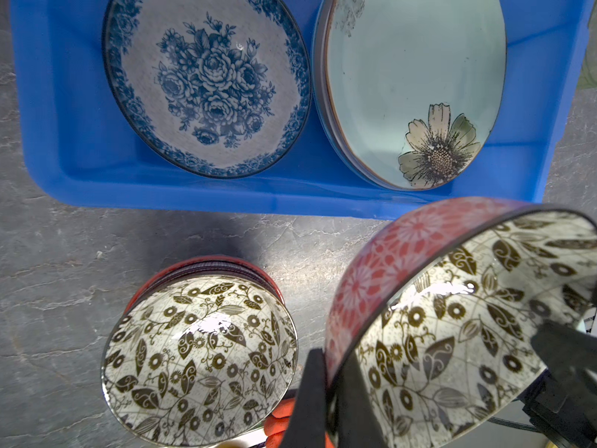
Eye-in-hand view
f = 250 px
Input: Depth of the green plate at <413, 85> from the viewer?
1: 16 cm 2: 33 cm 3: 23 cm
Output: 3
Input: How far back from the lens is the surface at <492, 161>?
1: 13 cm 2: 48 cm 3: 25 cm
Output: 3
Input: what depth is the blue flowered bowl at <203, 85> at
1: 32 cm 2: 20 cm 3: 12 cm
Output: 2
